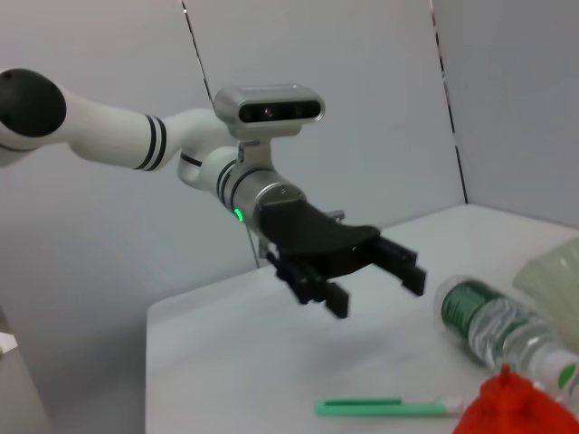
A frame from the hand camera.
Question: What is the true 3D distance from point <418, 120> to point <101, 271>? A rough figure will do.
Answer: 24 in

Question: Checking: how far is point <151, 364> from my camera right now? A rough figure will do.
Answer: 27 in

Question: Where along the depth axis is point <26, 63>, counting from the camera? A rough figure will do.
Answer: 32 in

Question: how far away is point <399, 130> from the camera in this shot
A rough figure will do.
Answer: 38 in

Question: Depth of point <418, 120> from the viewer? A rough figure will do.
Answer: 38 in

